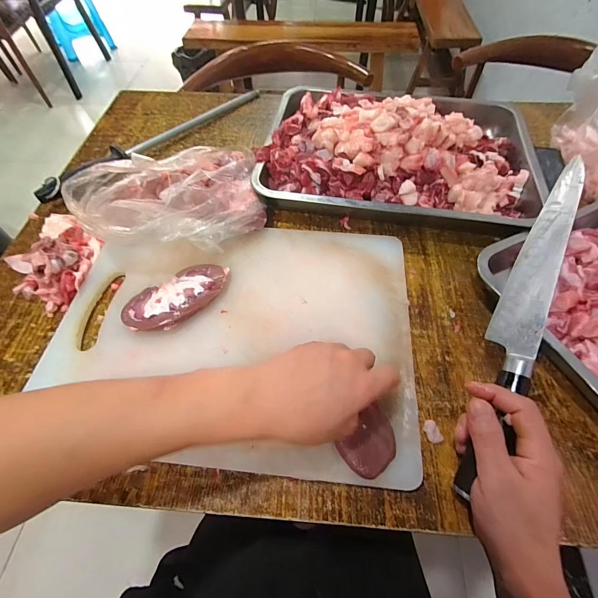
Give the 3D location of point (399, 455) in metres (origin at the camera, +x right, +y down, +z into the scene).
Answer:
(0.091, 0.141, 0.289)

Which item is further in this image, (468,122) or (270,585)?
(468,122)

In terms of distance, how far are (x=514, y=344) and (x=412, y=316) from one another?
0.110 m

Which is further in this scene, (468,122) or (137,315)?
(468,122)

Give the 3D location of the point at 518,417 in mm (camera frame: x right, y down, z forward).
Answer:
(169, 91, 245)

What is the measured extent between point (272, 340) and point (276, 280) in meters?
0.078

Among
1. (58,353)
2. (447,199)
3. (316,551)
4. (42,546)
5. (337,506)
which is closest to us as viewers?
(337,506)

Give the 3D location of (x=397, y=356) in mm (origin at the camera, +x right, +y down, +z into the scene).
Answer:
(103, 60, 336)

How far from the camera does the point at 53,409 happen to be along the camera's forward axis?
0.633ft

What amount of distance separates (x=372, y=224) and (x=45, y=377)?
42.4 centimetres

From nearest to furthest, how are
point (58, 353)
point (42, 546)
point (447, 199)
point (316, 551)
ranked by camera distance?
point (58, 353) < point (316, 551) < point (447, 199) < point (42, 546)

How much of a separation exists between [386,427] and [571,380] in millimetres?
206

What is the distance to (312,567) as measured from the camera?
1.220ft

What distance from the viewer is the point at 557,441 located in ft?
0.998

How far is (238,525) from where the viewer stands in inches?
16.74

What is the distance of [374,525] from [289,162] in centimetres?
42.5

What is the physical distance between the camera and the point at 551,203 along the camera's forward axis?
314 mm

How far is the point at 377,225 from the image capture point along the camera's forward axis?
0.453 m

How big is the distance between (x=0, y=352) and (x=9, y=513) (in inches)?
9.59

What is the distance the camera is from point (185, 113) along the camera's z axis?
614mm

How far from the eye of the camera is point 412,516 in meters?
0.275

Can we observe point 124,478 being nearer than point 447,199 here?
Yes

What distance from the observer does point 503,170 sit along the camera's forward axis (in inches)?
18.58
